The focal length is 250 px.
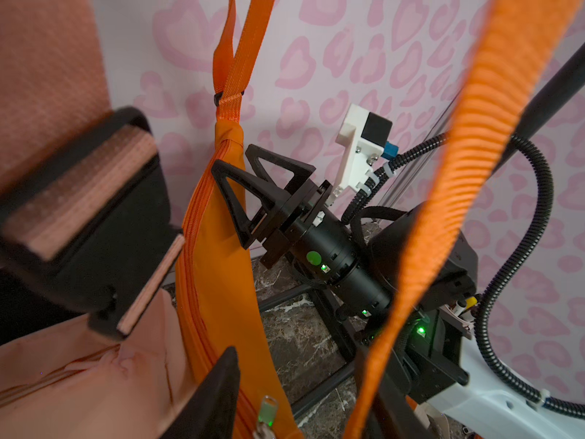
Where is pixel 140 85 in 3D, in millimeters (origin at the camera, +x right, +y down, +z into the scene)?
(-158, -131, 259)

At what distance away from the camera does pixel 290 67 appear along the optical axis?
1.078 feet

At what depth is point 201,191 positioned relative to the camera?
24.0cm

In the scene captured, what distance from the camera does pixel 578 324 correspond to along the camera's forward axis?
505 mm

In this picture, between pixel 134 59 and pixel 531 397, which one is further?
pixel 134 59

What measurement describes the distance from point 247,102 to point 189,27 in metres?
0.099

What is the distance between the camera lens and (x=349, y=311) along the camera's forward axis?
9.72 inches

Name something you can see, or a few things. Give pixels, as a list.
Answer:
- chunky black buckle [125, 228]
- zip [190, 235]

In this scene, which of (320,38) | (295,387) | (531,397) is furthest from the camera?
(295,387)

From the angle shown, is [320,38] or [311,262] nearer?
[311,262]

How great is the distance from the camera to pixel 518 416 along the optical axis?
0.601 ft

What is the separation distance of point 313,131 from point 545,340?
68.4 cm

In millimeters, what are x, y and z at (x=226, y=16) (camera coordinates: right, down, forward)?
(-68, -197, 256)

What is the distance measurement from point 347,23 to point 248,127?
18.8 centimetres

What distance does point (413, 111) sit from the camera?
53.6 cm

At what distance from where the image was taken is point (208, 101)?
0.305 meters

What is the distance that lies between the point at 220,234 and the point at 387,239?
15.7 cm

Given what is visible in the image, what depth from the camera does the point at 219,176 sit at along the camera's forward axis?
232 millimetres
